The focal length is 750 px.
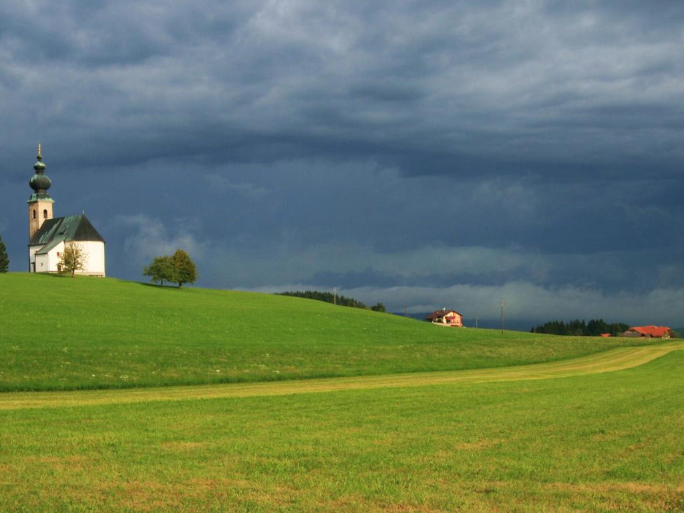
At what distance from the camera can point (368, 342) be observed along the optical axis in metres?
66.3

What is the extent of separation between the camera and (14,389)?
34.2 metres

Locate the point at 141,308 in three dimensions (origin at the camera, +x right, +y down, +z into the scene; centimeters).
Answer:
(-2126, 559, 8065)

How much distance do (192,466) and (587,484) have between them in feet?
22.5

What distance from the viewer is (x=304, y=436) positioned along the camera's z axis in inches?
675

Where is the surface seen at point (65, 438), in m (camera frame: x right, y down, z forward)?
(-6.12, 4.04, 16.86)

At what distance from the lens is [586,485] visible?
12083mm

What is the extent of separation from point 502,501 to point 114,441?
358 inches

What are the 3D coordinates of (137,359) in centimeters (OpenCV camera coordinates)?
(-1174, 589, 4352)

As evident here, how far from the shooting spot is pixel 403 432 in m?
17.8

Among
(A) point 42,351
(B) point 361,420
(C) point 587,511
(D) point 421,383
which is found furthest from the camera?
(A) point 42,351

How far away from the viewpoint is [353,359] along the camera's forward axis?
51.1 meters

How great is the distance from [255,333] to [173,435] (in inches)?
1903

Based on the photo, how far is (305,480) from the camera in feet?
41.1

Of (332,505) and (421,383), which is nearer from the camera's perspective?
(332,505)

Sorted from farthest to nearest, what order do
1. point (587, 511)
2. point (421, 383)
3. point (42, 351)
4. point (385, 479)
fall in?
point (42, 351) > point (421, 383) > point (385, 479) > point (587, 511)

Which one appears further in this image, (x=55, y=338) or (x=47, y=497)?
(x=55, y=338)

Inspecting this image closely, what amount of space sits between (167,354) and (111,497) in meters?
35.5

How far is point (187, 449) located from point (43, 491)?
3879mm

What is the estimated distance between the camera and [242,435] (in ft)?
56.8

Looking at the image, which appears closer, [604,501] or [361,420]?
[604,501]

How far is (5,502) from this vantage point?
1110 centimetres

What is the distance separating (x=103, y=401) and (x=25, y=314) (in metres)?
41.0
